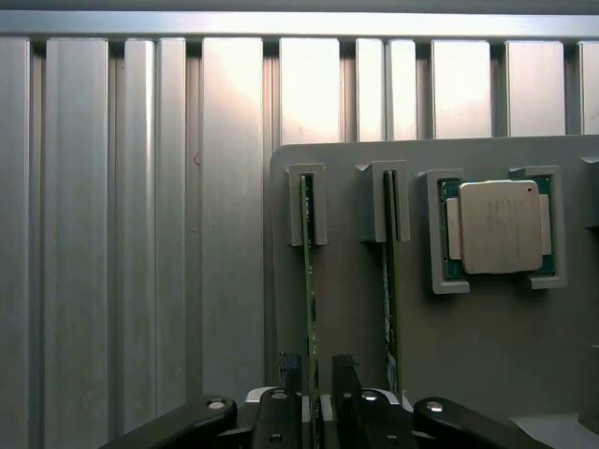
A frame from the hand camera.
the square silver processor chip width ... 0.04 metres
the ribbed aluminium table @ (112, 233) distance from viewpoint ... 0.19 metres
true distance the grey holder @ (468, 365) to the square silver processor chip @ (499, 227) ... 0.07 metres
